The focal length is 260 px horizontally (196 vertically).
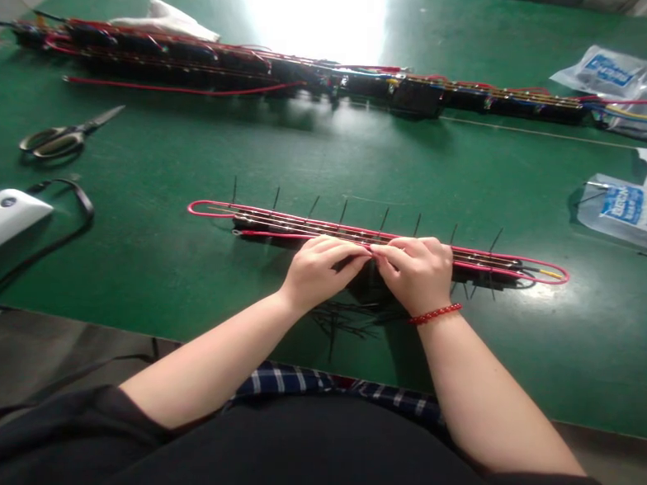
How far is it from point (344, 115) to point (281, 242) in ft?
1.217

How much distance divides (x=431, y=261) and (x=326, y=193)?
23.2 cm

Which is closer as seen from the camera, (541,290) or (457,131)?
(541,290)

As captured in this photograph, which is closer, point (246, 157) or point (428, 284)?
point (428, 284)

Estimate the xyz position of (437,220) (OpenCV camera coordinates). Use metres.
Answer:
(0.180, -0.045, 0.398)

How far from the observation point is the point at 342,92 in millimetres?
549

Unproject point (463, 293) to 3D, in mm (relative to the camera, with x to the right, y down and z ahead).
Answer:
(195, 94, 345)

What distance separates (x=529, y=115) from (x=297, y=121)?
46.0 centimetres

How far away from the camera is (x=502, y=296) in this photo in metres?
0.337

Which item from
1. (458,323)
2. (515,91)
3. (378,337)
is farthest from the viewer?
(515,91)

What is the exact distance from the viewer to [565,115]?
0.468 metres

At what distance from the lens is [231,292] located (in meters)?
0.384

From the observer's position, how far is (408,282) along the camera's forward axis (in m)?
0.287

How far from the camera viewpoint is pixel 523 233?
0.381 metres

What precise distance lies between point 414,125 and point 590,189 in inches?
13.58

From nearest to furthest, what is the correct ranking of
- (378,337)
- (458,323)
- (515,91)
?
(458,323), (378,337), (515,91)

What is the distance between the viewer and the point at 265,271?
0.393m

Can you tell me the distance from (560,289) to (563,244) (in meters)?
0.098

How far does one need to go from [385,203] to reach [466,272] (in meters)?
0.185

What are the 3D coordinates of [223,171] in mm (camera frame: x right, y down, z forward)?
(-166, -159, 474)

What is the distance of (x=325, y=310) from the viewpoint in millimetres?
355

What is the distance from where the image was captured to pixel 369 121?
0.511 meters
